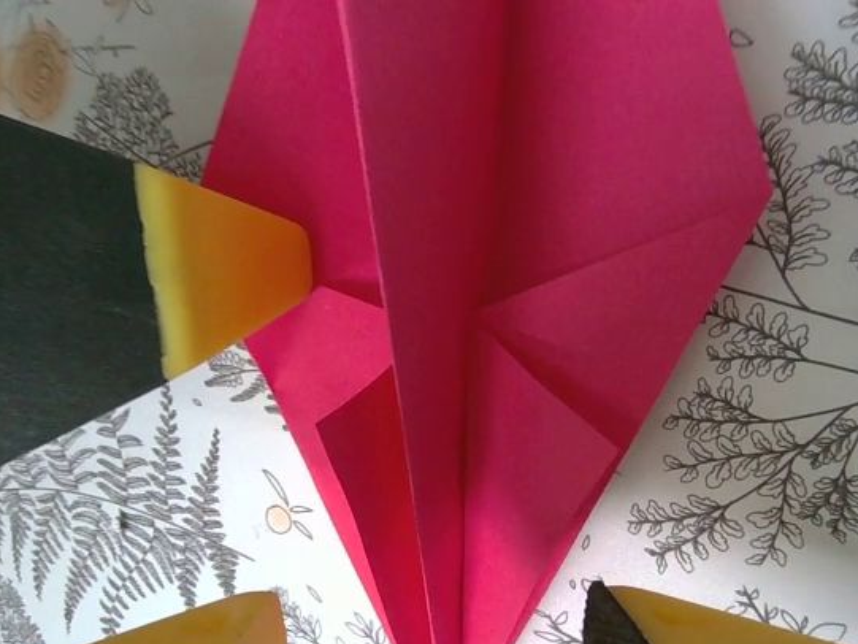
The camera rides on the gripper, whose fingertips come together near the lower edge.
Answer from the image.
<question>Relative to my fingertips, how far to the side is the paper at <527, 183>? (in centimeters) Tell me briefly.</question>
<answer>Should be 1.7 cm to the right.</answer>
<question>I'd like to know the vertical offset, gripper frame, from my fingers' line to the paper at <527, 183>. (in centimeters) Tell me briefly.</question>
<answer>About 5.6 cm up.</answer>
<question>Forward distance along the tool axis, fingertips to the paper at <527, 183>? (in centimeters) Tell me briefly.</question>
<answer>4.9 cm along the approach axis.</answer>
